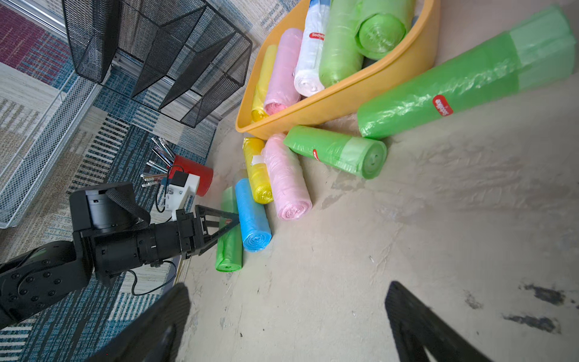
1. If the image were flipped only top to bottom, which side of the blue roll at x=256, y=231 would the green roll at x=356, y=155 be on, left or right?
right
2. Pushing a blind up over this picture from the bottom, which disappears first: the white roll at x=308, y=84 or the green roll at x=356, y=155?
the green roll
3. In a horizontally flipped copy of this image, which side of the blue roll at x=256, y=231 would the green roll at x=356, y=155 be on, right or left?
left
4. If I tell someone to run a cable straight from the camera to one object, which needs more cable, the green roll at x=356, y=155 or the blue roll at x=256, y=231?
the blue roll
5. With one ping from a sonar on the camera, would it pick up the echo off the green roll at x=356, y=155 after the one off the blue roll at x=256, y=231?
no
